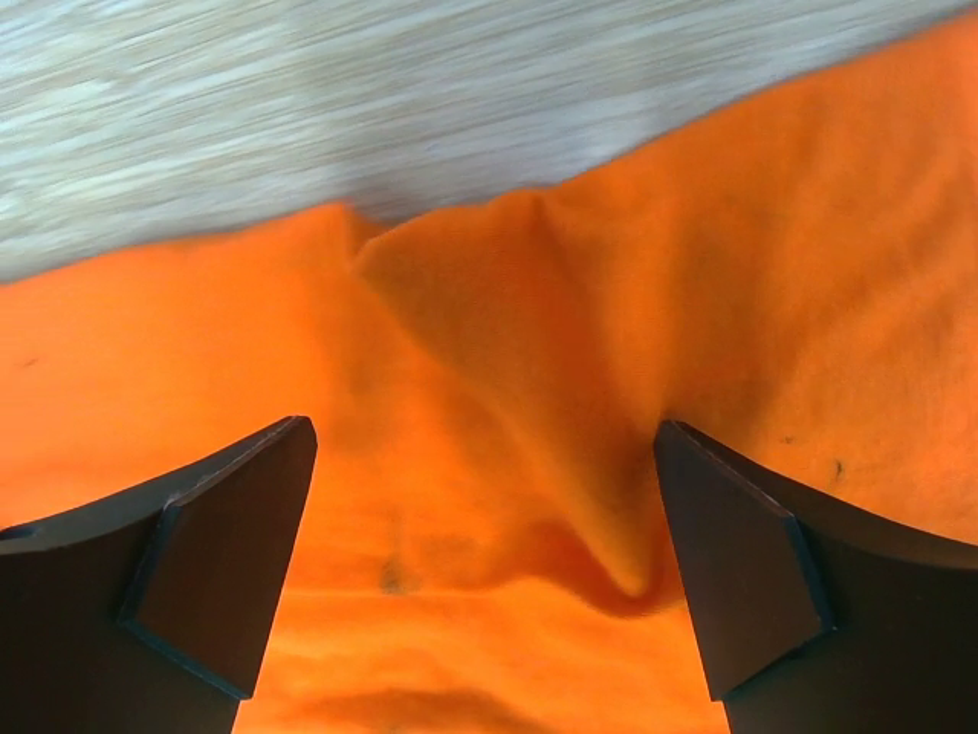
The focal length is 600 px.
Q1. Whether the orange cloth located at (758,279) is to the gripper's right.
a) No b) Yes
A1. b

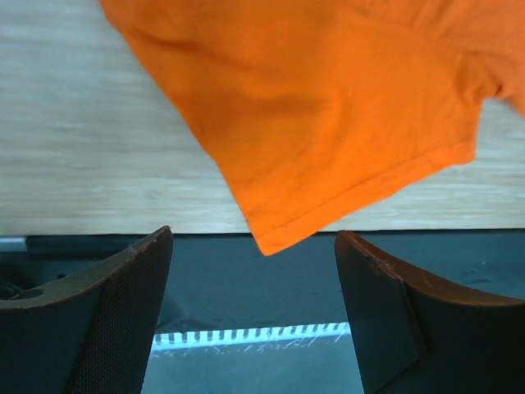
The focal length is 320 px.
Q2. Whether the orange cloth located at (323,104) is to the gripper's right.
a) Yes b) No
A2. a

